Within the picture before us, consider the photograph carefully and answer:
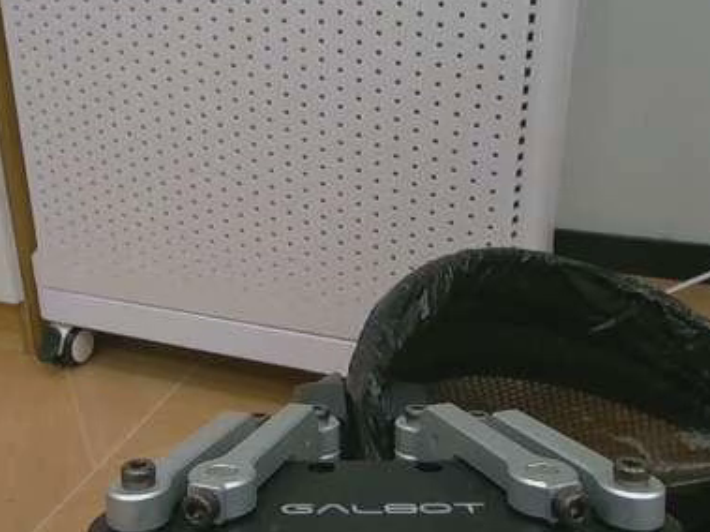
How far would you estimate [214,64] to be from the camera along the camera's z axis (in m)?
0.655

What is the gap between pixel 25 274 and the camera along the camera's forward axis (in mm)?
824

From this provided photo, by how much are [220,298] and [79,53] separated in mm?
278

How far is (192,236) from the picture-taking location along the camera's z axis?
0.736 metres

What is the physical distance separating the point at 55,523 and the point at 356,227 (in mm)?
365

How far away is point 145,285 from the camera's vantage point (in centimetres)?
77.7

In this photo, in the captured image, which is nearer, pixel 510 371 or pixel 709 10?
pixel 510 371

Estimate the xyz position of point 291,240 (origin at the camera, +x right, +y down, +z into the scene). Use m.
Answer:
(-0.061, -0.024, 0.702)

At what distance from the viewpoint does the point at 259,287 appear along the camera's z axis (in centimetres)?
73.3

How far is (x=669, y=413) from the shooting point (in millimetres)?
293

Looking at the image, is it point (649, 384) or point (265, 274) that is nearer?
point (649, 384)

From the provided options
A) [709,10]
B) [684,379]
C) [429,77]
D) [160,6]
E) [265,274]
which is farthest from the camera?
[709,10]

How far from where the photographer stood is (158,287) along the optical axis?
773 millimetres

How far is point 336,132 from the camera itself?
25.41 inches

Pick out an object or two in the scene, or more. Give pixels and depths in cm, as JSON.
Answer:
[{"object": "trash bin", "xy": [600, 369], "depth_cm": 29.7}]

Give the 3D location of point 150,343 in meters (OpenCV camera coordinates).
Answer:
(-0.252, 0.096, 0.906)

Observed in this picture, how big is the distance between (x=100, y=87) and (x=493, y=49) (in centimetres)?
37.8

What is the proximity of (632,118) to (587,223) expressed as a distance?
6.57 inches
